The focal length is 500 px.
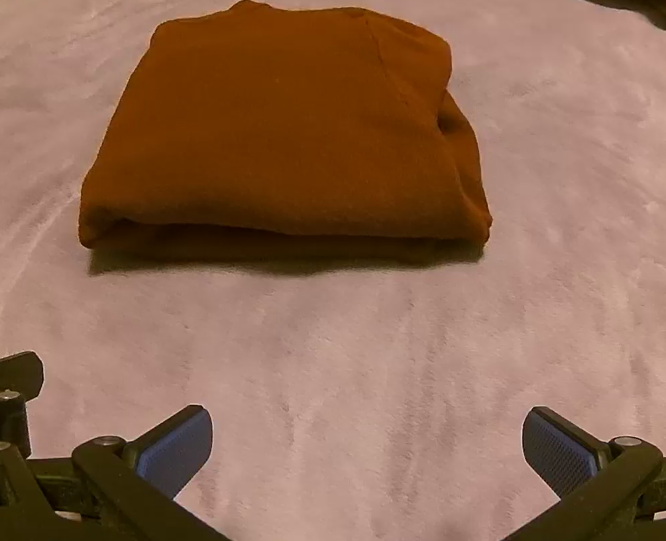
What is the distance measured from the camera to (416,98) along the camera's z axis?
0.31 m

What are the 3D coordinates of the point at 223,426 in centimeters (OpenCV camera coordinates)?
(-5.7, 7.9, 24.3)

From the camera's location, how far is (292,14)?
0.39 m

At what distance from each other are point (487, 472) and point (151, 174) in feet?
0.79

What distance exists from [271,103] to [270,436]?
7.72 inches

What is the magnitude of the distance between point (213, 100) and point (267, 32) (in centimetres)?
10.3

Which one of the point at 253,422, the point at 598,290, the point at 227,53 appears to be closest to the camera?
the point at 253,422

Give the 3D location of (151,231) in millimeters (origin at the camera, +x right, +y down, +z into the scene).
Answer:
(-109, -24, 286)

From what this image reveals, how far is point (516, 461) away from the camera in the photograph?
0.23 meters

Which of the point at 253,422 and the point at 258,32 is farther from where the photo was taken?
the point at 258,32

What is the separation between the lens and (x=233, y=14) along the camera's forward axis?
1.325 feet

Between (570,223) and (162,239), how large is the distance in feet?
0.85

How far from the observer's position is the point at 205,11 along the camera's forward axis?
0.46 metres

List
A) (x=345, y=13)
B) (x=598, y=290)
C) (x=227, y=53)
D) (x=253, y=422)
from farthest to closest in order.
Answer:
(x=345, y=13)
(x=227, y=53)
(x=598, y=290)
(x=253, y=422)

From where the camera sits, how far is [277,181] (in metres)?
0.27

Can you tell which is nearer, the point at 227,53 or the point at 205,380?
the point at 205,380

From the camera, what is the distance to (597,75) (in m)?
0.39

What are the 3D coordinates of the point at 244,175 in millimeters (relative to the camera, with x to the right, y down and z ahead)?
(-49, -52, 269)

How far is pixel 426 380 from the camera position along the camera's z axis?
253mm

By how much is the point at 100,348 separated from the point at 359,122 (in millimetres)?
205

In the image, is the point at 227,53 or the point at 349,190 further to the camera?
the point at 227,53

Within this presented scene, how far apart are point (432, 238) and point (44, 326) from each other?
0.816ft

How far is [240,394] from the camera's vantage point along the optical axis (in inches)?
9.95
